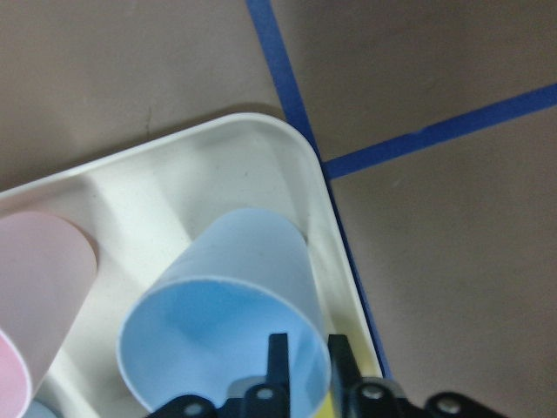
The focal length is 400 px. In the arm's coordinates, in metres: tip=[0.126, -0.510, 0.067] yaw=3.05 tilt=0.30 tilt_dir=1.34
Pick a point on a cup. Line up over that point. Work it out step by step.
Cup: at (194, 337)
Going straight down, the gripper lands at: (311, 355)
Error right in the picture ~ -0.051 m
Error up in the picture ~ -0.004 m
Picture right, in the arm's axes = (cos(yaw), sin(yaw)) = (cos(3.05), sin(3.05)) = (-0.996, 0.091)
Picture up, in the arm's axes = (-sin(yaw), cos(yaw)) = (-0.091, -0.996)
Move = error right * picture right + error up * picture up = -0.051 * (-0.996, 0.091) + (-0.004) * (-0.091, -0.996) = (0.051, -0.001) m
Target = tip + move = (0.126, -0.510) + (0.051, -0.001) = (0.177, -0.511) m
Distance to move = sqrt(0.051**2 + (-0.001)**2) = 0.051 m
Lined up already (within 0.02 m)? 0.051 >= 0.02, so no
